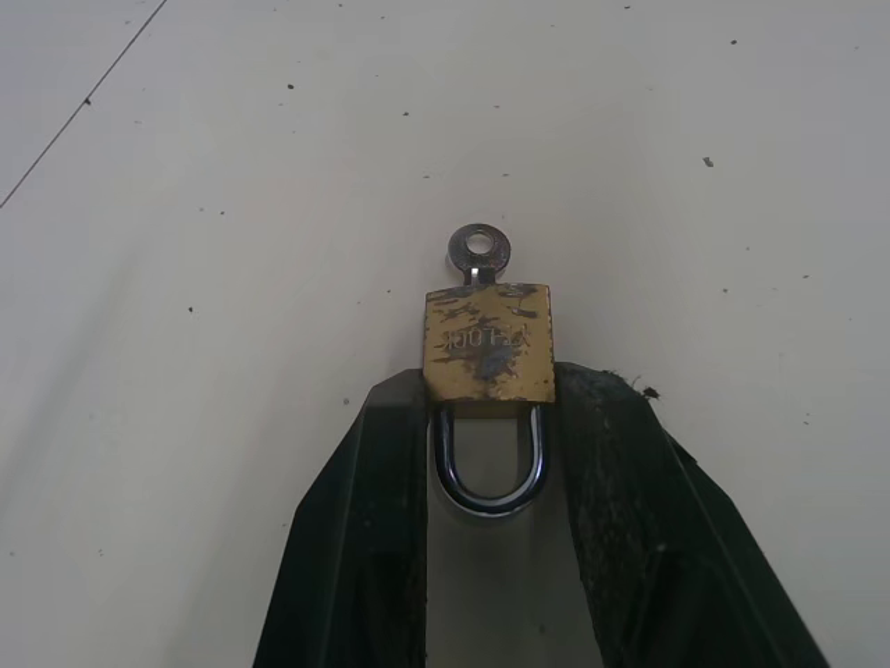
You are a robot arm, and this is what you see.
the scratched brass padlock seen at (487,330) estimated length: 55 millimetres
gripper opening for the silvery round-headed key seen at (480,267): 12 millimetres
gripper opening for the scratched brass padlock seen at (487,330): 22 millimetres
